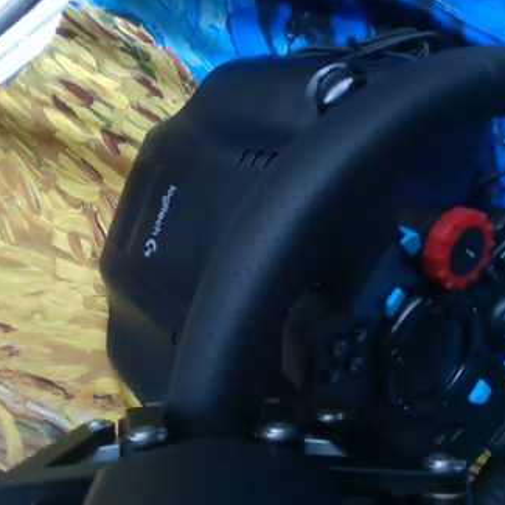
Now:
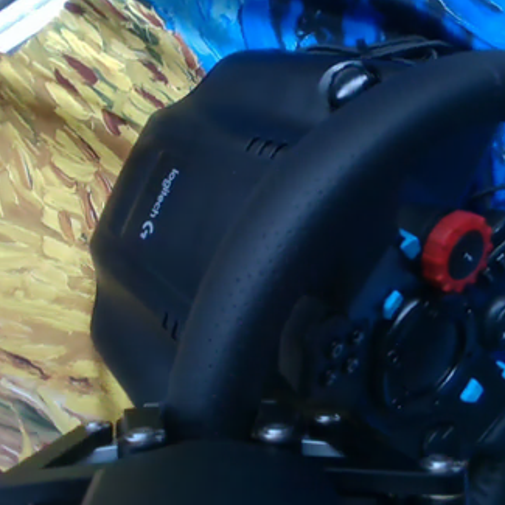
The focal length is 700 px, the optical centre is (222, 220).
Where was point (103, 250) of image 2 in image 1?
[112, 271]
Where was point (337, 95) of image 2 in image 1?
[325, 99]
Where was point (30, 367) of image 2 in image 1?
[53, 388]
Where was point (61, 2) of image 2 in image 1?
[52, 28]
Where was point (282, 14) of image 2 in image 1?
[270, 19]
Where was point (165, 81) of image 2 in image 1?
[160, 96]
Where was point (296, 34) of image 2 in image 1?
[286, 38]
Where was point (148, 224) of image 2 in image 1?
[151, 242]
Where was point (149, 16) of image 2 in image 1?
[139, 33]
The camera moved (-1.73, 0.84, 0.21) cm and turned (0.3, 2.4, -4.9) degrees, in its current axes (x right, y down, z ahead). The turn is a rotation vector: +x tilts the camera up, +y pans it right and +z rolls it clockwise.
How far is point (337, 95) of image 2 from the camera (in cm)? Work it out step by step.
Match in image 1: (325, 99)
Lens distortion: small
With the camera's turn undone = (325, 99) rotated by (-0.3, -2.4, 4.9) degrees = (305, 111)
Disparity in x = 305 - 337 = -32 px
Pixels from centre = 305 - 222 = 83 px
Depth = (focal length * move right - pixels from centre * move ahead) / disparity = (700 * (-1.73) - 83 * 0.21) / (-32) = (-1211 - 17.43) / (-32) = -1228.43 / (-32) = 38.4 cm
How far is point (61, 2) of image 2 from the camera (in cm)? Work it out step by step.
Match in image 1: (52, 28)
Lens distortion: small
With the camera's turn undone = (52, 28) rotated by (-0.3, -2.4, 4.9) degrees = (38, 15)
Disparity in x = 38 - 61 = -23 px
Pixels from centre = 38 - 222 = -184 px
Depth = (focal length * move right - pixels from centre * move ahead) / disparity = (700 * (-1.73) - (-184) * 0.21) / (-23) = (-1211 - (-38.64)) / (-23) = -1172.36 / (-23) = 51.0 cm
